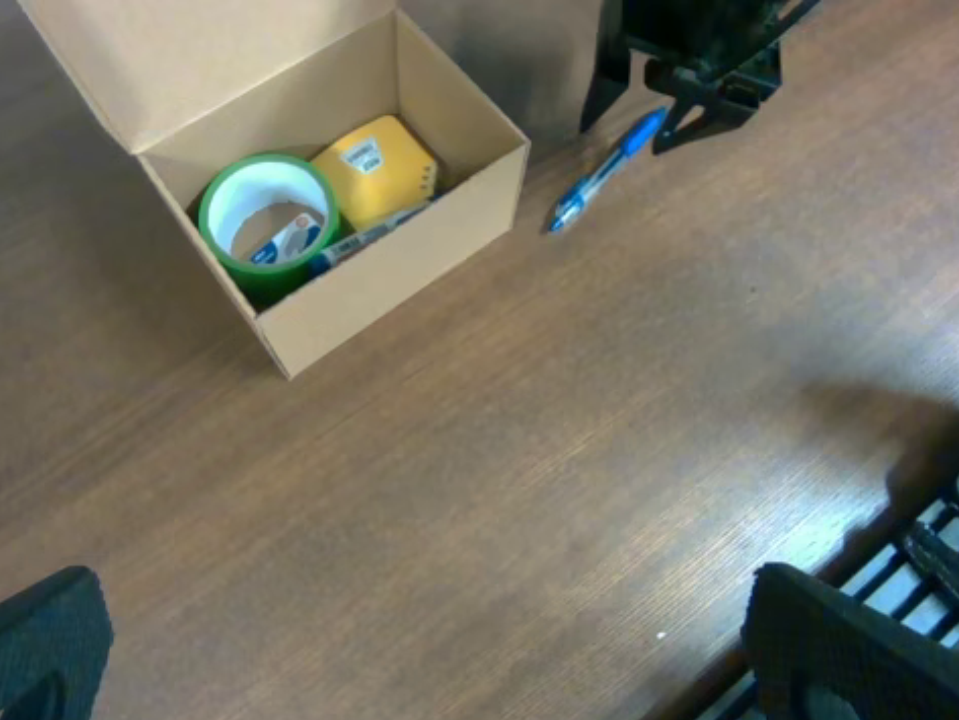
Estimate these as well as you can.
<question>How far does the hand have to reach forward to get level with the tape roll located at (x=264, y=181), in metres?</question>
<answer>0.39 metres along the approach axis.</answer>
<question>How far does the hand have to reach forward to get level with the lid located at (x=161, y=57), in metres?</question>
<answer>0.36 metres along the approach axis.</answer>
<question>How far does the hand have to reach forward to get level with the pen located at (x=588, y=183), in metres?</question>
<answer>0.42 metres along the approach axis.</answer>
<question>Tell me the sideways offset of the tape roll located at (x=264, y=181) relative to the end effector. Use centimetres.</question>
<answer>Just about 12 centimetres left.</answer>
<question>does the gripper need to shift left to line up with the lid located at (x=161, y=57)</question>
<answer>yes</answer>
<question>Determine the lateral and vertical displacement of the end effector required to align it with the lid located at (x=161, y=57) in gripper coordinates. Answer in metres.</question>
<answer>It's 0.16 metres left and 0.07 metres up.</answer>
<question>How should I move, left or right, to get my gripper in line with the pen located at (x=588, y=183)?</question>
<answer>I'm going with right.</answer>
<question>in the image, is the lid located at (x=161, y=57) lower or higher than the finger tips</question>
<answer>The lid located at (x=161, y=57) is higher in the image.</answer>
